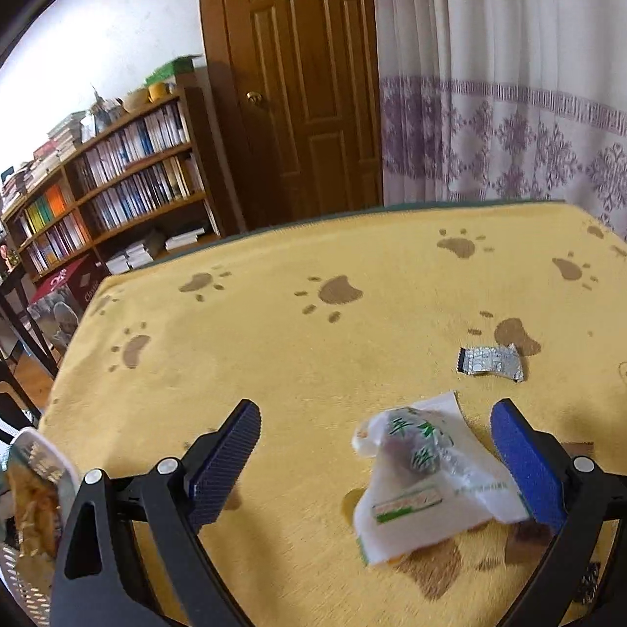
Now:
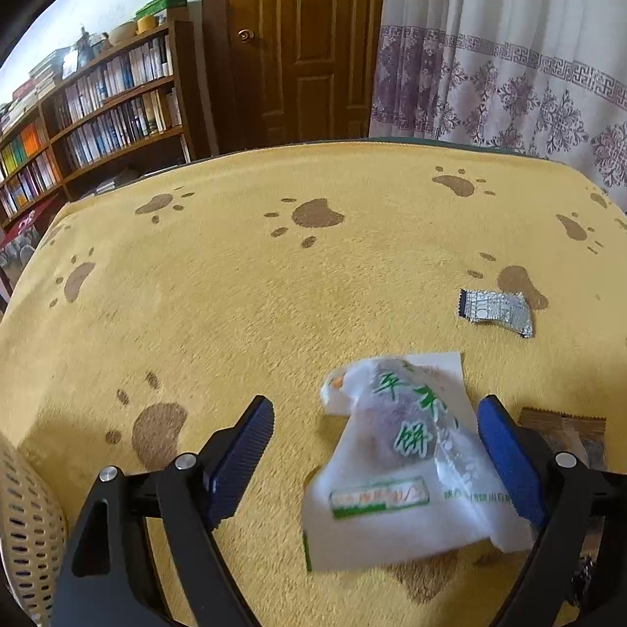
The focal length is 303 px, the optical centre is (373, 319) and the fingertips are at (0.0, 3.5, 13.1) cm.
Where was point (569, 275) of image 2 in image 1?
[563, 317]
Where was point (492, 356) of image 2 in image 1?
[489, 399]
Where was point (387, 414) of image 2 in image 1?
[401, 446]
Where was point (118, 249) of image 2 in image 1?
[169, 324]
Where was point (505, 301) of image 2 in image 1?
[496, 355]
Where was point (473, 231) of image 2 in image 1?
[474, 291]
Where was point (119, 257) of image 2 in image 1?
[172, 331]
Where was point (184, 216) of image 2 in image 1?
[225, 295]
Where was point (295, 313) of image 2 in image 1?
[327, 378]
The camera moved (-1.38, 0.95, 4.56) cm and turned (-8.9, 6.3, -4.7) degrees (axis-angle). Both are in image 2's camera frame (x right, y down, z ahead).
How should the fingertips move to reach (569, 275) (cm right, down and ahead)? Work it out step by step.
Match in image 1: (563, 317)
Lens distortion: too large to triangulate
Depth by eye ≈ 21.4 cm
Right of the camera ≈ 16.6 cm
Down from the camera ≈ -3.7 cm
From the fingertips = (right, down, depth) - fingertips = (16.6, -3.7, 21.4) - (0.0, 3.5, 13.1) = (16.6, -7.2, 8.3) cm
Would the fingertips close on that exact spot? no
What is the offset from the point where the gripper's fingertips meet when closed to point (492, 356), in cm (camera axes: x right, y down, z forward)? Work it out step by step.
Match in image 1: (489, 399)
Lens distortion: small
With the camera's turn undone = (489, 399) rotated by (8.9, -6.3, 4.7) degrees = (445, 356)
Disparity in x = 445 - 492 = -47 px
Pixels from centre = 445 - 373 = 72 px
Depth = (focal length · move right - pixels from centre · move ahead) / disparity = (303 · (-1.38) - 72 · 4.56) / (-47) = (-418.14 - 328.32) / (-47) = -746.46 / (-47) = 15.9 cm
Right of the camera ≈ 6.7 cm
Down from the camera ≈ 2.1 cm
From the fingertips = (right, down, depth) - fingertips = (6.7, 2.1, 15.9) - (0.0, 3.5, 13.1) = (6.7, -1.4, 2.8) cm
Would the fingertips close on that exact spot? no
